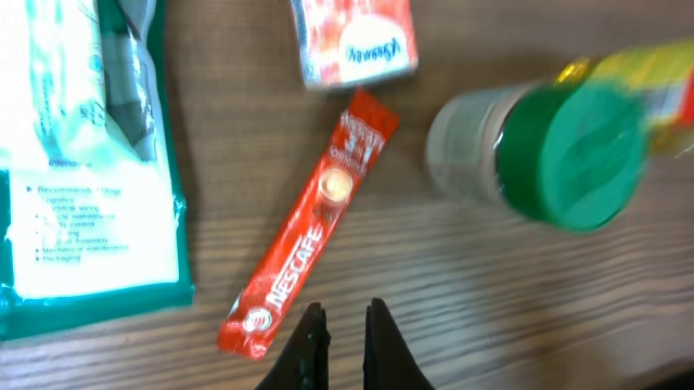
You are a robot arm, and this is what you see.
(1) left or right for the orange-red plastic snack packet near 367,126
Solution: Right, I think.
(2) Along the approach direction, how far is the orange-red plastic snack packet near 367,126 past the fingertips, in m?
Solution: 0.116 metres forward.
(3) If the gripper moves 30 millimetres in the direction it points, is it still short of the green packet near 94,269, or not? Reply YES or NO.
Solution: YES.
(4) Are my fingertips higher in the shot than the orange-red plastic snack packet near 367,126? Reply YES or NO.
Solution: NO.
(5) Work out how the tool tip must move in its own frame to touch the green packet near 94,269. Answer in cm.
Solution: It's 10.8 centimetres left, 2.3 centimetres down and 5.0 centimetres forward in the gripper's frame.
